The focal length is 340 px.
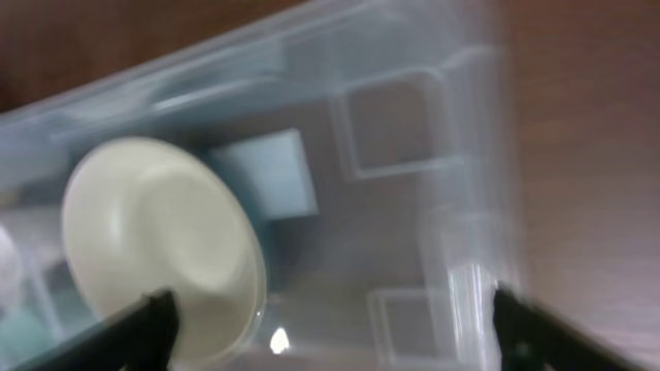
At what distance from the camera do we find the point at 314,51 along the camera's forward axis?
262mm

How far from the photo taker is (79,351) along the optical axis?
61 millimetres

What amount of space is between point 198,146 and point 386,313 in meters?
0.23

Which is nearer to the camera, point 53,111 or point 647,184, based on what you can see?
point 647,184

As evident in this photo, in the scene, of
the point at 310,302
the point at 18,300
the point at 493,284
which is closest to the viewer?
the point at 493,284

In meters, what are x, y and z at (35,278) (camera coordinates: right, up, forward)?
(-0.319, -0.103, 0.362)

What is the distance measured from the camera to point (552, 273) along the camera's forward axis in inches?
9.42

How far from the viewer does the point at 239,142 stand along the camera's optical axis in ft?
0.99

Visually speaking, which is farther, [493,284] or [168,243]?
[168,243]

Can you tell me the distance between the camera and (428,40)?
0.766ft

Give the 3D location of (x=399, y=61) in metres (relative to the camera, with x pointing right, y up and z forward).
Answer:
(0.053, 0.089, 0.243)

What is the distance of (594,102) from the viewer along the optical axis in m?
0.21

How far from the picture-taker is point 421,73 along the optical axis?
0.786 ft

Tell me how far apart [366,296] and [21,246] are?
38.5cm

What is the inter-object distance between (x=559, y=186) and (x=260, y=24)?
0.26 meters

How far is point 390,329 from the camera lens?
29.4 centimetres

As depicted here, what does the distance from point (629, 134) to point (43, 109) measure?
548 mm

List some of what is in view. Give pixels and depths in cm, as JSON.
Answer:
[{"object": "cream bowl", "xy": [155, 242], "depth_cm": 33.9}]
